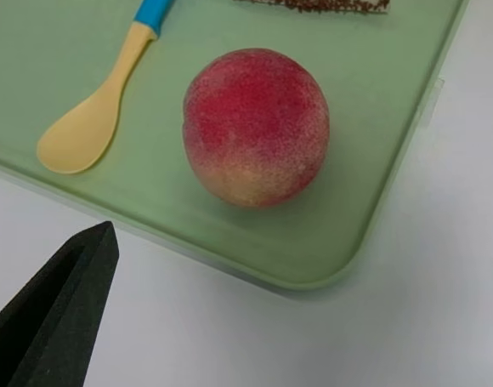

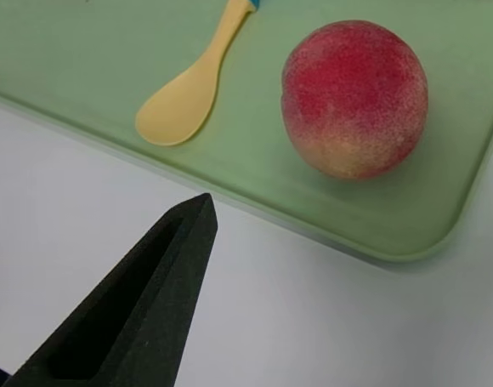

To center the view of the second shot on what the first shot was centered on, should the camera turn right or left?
right
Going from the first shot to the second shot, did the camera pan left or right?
left
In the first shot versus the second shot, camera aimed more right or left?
right
